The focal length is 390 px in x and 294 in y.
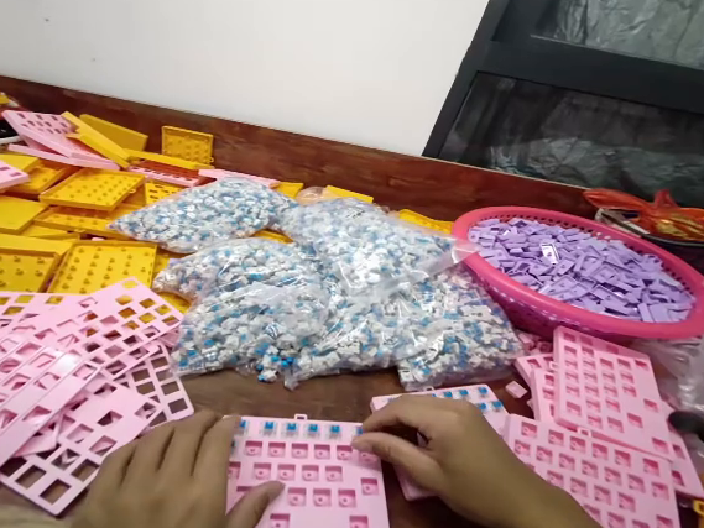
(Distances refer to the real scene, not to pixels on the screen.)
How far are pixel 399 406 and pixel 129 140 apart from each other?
31.44 inches

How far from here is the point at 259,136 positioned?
72.2cm

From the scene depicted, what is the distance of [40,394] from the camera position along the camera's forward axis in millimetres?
345

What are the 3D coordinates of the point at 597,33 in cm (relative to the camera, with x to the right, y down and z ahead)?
(47.3, -58.7, 67.2)

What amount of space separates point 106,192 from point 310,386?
507 millimetres

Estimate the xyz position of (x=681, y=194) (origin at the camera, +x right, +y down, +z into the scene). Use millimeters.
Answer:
(763, -221, 909)

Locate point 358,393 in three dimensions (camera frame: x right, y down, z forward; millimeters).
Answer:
(6, 174, 453)

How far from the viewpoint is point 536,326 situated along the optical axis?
1.769 ft

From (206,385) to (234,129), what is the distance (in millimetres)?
597

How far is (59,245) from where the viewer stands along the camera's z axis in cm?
50.1

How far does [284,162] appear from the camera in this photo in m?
0.76

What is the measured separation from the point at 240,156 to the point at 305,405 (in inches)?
24.15

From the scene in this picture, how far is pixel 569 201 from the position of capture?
804 mm

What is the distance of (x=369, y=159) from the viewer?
0.73 meters

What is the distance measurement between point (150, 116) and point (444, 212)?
0.67 meters

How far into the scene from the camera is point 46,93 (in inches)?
27.57

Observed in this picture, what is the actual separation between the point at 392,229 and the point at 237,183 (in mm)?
291

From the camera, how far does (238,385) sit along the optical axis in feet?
1.39
